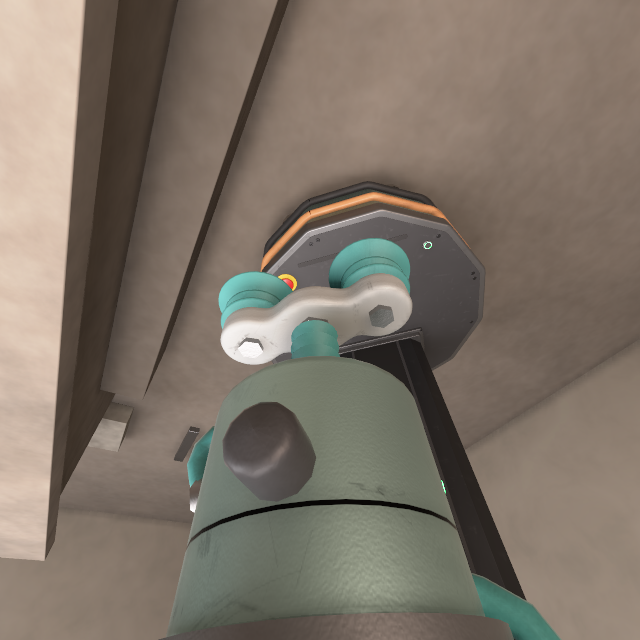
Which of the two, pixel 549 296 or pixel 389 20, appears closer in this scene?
pixel 389 20

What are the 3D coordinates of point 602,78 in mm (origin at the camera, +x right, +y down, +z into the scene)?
(616, -527, 699)

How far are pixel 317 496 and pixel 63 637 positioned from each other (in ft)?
8.51

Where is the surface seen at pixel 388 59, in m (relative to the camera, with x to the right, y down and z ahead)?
(0.141, -0.538, 0.662)

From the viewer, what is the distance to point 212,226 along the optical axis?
34.36 inches

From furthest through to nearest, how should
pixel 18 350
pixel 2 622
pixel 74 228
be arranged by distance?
pixel 2 622, pixel 18 350, pixel 74 228

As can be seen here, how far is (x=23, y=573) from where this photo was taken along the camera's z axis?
5.615 ft

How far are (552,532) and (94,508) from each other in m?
2.46

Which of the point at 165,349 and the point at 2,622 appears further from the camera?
the point at 2,622

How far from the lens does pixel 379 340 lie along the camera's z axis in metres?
0.81

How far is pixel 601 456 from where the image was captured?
1.22 metres

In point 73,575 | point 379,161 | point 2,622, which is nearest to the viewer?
point 379,161

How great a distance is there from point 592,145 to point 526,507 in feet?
4.55

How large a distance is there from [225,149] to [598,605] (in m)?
1.76

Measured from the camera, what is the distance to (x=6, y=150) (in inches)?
10.11

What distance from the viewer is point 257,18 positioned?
1.489 ft

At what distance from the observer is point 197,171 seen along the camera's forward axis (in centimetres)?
57.9

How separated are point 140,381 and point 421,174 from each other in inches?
37.82

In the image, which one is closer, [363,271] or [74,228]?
[363,271]

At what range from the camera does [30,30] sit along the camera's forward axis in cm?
21.3

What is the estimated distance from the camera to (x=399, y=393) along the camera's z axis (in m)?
0.07

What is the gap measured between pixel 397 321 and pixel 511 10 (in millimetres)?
860

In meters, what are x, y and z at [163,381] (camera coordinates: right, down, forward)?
(-0.620, 0.244, 1.270)
